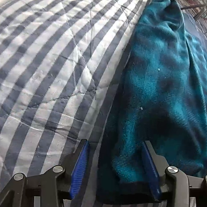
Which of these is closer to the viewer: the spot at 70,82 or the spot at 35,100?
spot at 35,100
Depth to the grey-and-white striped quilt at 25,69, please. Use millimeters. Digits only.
110
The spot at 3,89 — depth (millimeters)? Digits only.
96
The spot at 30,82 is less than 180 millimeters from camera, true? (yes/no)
yes
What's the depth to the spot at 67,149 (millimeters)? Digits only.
110
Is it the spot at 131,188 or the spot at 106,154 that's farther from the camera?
spot at 106,154
